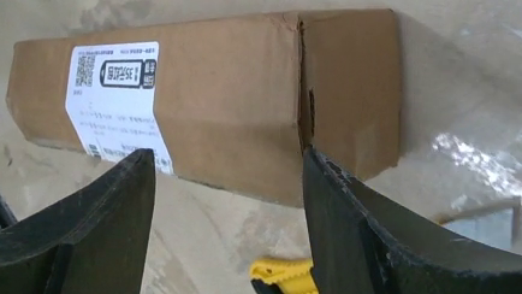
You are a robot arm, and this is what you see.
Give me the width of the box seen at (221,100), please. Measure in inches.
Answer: Somewhere near 2.6 inches.
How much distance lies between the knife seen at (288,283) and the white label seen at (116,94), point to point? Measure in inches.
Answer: That's roughly 5.9 inches.
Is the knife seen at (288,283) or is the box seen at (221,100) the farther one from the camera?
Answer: I think the knife.
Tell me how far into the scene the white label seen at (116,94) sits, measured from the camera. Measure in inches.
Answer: Roughly 8.9 inches.
